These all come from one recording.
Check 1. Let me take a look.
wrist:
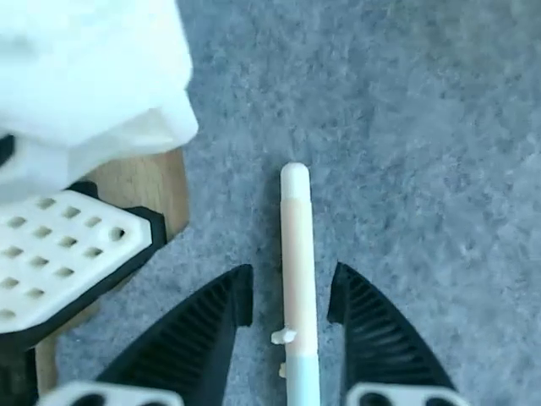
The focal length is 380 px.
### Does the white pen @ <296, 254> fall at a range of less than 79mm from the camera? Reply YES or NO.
NO

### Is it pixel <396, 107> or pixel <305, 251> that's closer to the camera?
Pixel <305, 251>

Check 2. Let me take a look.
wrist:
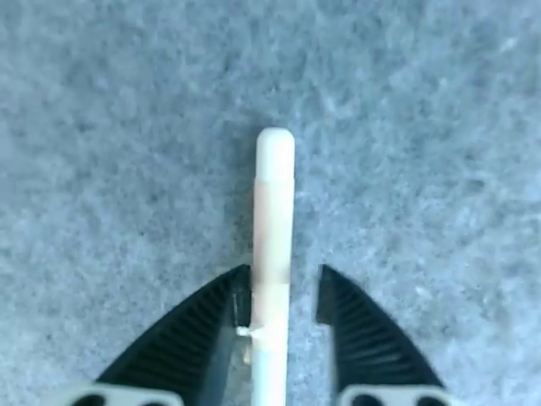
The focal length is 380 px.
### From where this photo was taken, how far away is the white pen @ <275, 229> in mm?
About 115mm

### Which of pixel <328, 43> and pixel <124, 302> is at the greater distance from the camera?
Pixel <124, 302>

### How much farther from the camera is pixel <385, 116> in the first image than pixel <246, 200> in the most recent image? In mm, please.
42mm

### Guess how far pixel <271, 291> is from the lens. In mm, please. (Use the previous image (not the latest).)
About 150mm

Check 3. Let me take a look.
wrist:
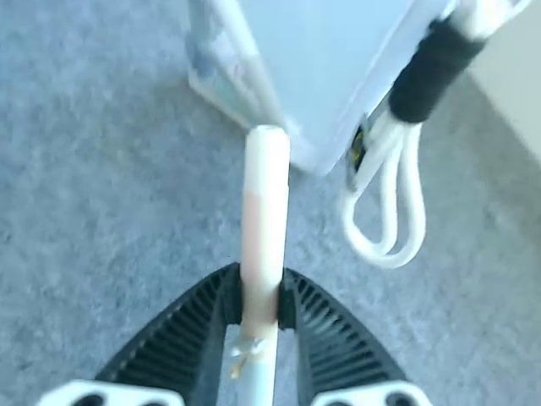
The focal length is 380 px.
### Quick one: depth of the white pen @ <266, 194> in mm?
About 109mm

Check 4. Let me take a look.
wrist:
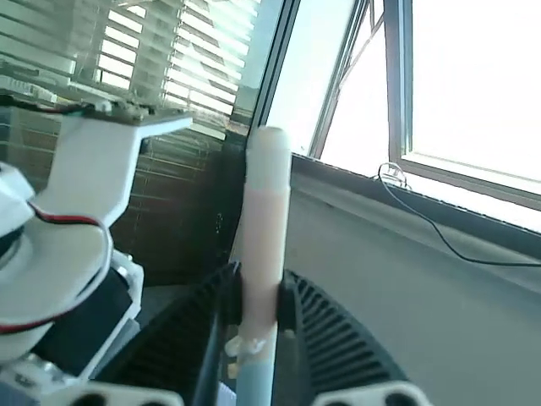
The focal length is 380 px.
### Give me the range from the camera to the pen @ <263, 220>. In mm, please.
About 112mm

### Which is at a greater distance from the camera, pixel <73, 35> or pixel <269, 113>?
Pixel <269, 113>

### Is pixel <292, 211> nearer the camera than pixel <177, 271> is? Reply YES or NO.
YES

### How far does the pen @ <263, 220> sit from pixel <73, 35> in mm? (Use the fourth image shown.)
About 571mm

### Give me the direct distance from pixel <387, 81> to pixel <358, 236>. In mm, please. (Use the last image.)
About 406mm

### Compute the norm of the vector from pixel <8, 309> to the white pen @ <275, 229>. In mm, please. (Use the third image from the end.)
About 100mm

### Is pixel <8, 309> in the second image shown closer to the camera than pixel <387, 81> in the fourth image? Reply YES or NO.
YES

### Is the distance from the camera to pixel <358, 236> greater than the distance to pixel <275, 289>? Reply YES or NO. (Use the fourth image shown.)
YES

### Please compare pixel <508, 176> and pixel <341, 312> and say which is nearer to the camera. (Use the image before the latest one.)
Pixel <341, 312>

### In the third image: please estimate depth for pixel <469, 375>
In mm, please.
About 259mm

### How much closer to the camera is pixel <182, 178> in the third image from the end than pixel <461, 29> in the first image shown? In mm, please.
58mm

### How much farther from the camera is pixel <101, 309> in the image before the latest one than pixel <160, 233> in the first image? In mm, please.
49mm

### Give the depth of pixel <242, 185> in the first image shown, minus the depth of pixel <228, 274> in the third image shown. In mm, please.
34mm

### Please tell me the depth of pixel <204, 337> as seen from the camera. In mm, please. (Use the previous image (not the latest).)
About 94mm

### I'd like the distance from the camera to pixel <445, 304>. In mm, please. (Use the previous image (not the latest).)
About 279mm

